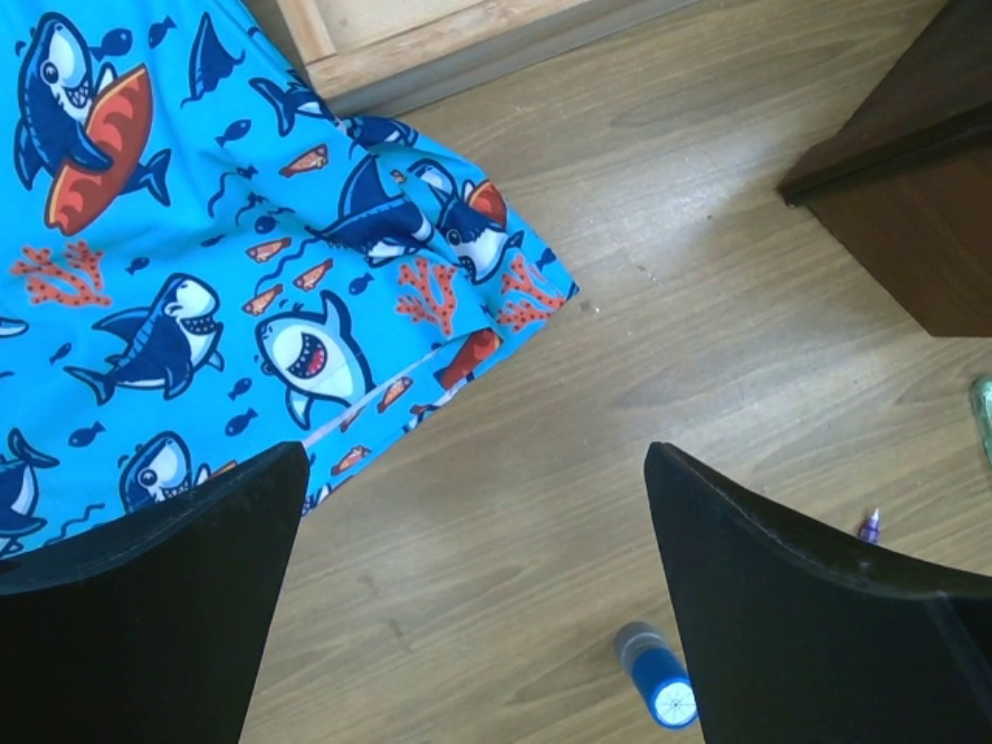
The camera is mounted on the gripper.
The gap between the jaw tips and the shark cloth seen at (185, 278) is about 0.240 meters.
